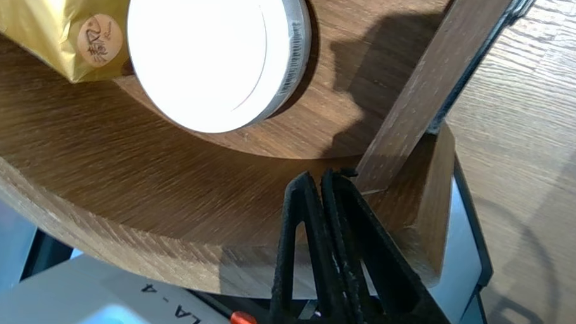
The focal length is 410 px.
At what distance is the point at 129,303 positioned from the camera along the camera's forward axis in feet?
0.928

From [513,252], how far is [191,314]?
585mm

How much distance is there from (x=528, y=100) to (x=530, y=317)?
1.186 ft

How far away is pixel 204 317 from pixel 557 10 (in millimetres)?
628

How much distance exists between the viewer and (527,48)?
2.029 ft

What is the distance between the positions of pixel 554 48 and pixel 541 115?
9.6 centimetres

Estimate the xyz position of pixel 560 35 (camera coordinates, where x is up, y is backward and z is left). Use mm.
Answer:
(181, -601, -389)

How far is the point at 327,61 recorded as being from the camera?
0.601 feet

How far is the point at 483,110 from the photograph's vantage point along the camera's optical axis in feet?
2.137

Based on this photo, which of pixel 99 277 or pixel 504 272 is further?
pixel 504 272

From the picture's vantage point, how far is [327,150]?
19.3 centimetres

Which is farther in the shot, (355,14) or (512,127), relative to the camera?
(512,127)

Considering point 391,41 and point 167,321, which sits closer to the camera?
point 391,41

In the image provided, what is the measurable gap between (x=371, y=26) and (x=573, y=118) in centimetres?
56.8

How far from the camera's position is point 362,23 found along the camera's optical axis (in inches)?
7.18

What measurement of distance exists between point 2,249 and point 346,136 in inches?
12.35

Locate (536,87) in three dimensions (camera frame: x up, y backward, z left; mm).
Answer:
(110, -618, -367)

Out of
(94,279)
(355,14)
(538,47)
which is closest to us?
(355,14)

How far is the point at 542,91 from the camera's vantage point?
0.616m

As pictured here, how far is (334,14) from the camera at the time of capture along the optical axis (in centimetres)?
18.1

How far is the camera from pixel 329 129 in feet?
0.622

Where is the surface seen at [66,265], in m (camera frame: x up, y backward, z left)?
(-0.076, -0.282, 0.161)

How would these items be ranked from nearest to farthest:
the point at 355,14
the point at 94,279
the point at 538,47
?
the point at 355,14 → the point at 94,279 → the point at 538,47
